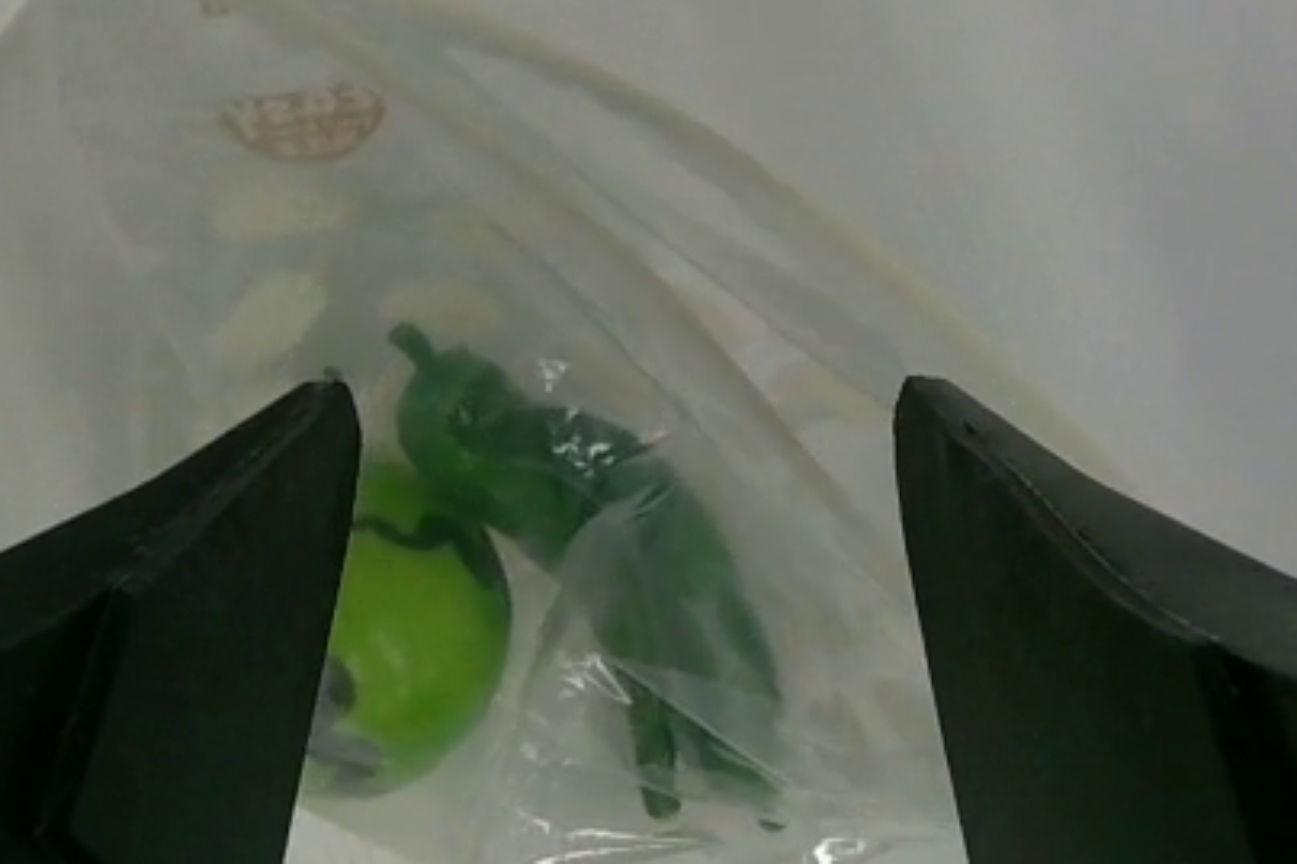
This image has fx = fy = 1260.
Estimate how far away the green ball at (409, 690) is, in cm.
29.0
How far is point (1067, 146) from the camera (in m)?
0.45
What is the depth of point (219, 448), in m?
0.12
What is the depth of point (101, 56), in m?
0.35
